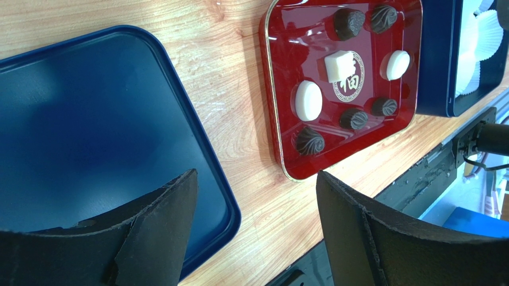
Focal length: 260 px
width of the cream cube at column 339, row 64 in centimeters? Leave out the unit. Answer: 3.1
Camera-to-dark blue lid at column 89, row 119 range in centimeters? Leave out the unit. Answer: 16.2
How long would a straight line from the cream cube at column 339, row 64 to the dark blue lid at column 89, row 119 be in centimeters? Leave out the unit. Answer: 21.8
